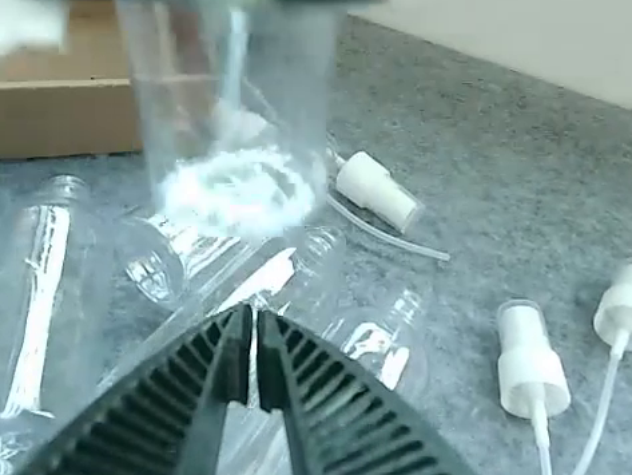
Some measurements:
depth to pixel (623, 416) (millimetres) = 231
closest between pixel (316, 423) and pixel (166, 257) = pixel (316, 423)
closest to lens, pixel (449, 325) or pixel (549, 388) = pixel (549, 388)
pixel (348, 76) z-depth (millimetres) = 379
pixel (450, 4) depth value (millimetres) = 412
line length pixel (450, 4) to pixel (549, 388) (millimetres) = 291
